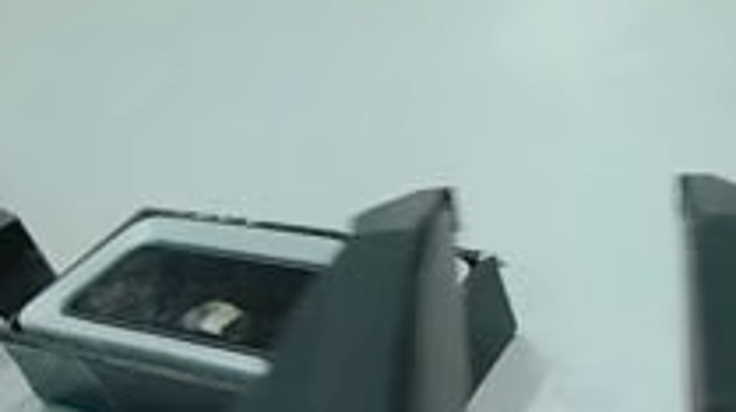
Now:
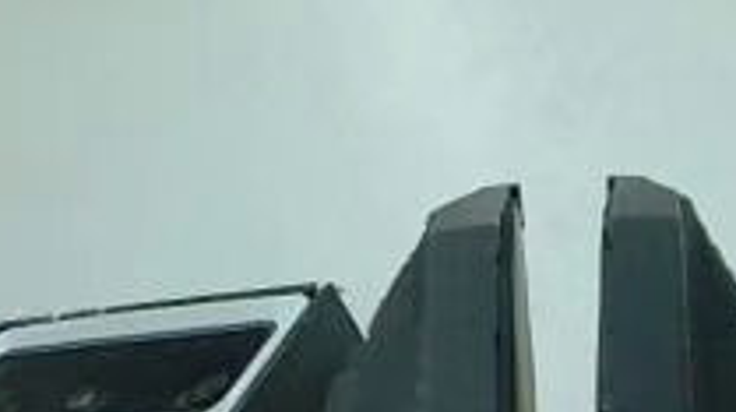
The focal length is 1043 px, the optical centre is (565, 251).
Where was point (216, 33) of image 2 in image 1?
out of view
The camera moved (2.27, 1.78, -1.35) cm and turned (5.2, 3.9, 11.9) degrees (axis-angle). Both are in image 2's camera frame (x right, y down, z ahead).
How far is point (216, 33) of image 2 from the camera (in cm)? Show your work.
In image 1: out of view, so can't triangulate
Depth by eye ≈ 50.3 cm
